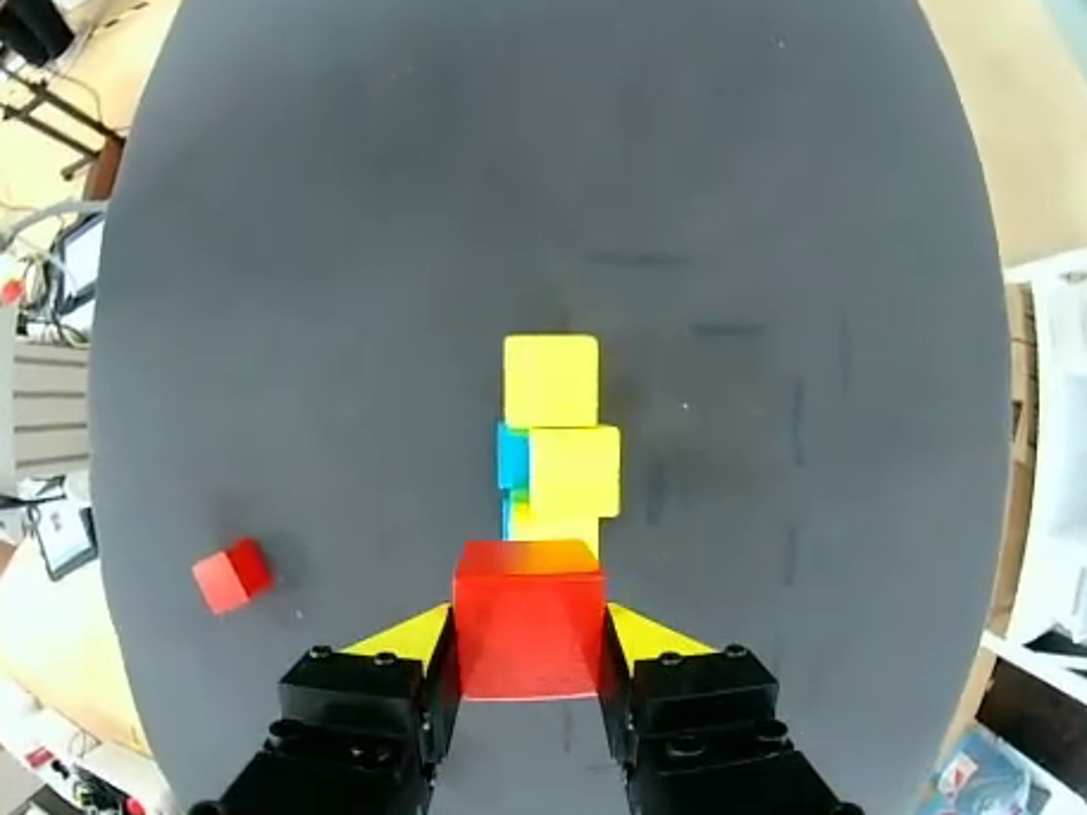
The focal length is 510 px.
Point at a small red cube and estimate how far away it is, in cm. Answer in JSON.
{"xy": [232, 577], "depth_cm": 22.3}
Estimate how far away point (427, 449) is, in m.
0.25
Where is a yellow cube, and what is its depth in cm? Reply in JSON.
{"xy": [549, 368], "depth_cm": 16.4}
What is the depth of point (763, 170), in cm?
25.0
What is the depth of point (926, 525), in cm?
26.3
